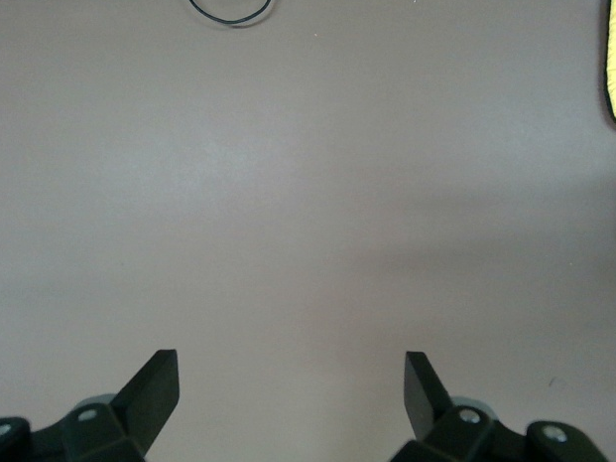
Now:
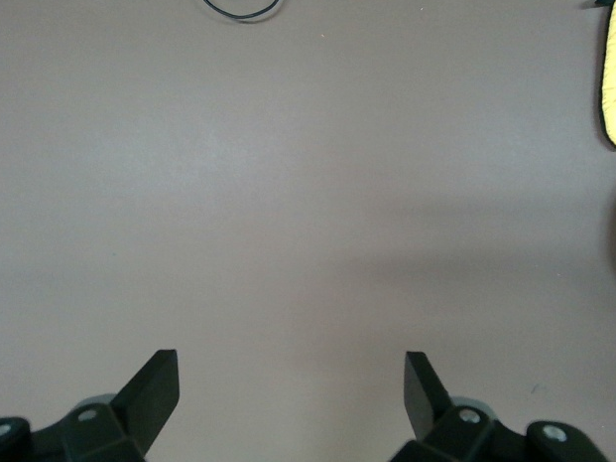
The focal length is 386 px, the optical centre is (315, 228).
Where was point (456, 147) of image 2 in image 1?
[458, 139]
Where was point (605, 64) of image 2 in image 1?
[609, 44]
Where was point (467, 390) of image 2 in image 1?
[479, 387]
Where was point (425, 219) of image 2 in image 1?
[429, 213]
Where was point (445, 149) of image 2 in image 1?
[446, 142]
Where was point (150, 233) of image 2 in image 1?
[156, 242]
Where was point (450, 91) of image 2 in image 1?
[448, 83]
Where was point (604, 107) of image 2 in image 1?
[610, 89]
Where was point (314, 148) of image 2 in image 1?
[314, 148]
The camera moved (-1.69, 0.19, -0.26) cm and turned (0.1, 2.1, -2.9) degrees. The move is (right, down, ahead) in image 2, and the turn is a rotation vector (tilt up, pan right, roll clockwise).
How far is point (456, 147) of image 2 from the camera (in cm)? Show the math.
Match in image 1: (458, 139)
Lens distortion: small
Without the rotation = (458, 139) rotated by (-0.1, -2.1, 2.9) degrees = (446, 148)
Shift in x = 446 - 456 = -10 px
Pixels from centre = 446 - 315 = 131 px
Depth = (focal length * move right - pixels from centre * move ahead) / shift = (386 * (-1.69) - 131 * (-0.26)) / (-10) = (-652.34 - (-34.06)) / (-10) = -618.28 / (-10) = 61.8 cm
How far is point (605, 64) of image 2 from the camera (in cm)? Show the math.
Match in image 1: (609, 44)
Lens distortion: small
Without the rotation = (609, 44) rotated by (-0.1, -2.1, 2.9) degrees = (596, 64)
Shift in x = 596 - 605 = -9 px, too small to triangulate
Estimated depth: about 57.9 cm
